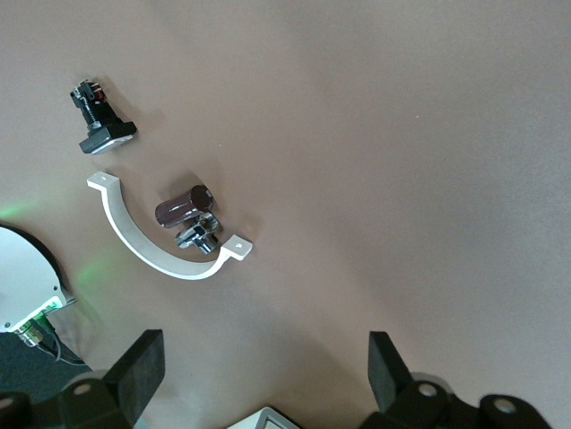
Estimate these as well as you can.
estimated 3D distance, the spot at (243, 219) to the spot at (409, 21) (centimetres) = 22.8
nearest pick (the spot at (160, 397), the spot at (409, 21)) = spot at (409, 21)
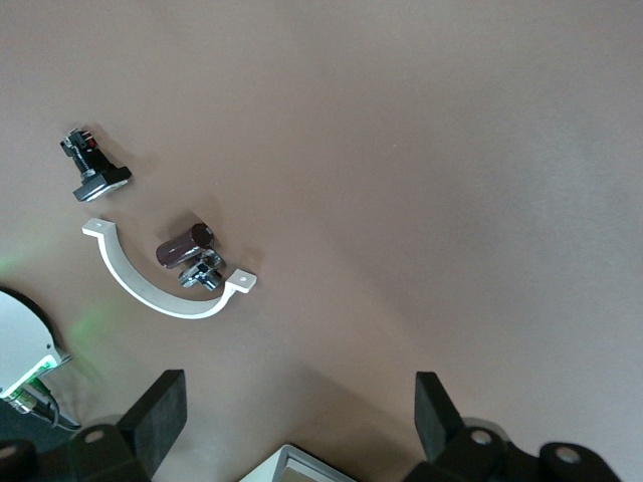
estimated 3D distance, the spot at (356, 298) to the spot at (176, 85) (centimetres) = 26.5
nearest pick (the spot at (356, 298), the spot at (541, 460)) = spot at (541, 460)
